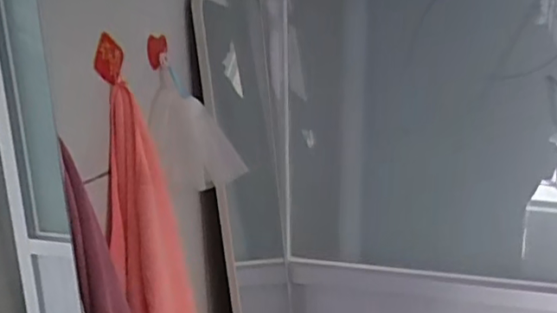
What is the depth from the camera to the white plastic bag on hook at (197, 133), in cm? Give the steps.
Opposite edges: (160, 68), (236, 178)
Physical span parallel to the image plane ≈ 21.0 cm
Apparent span = √((236 − 160)² + (178 − 68)²) = 134 px
Focal length ≈ 600 px
Depth = focal length × physical span / apparent span = 600 × 21.0 / 134 = 94.0 cm
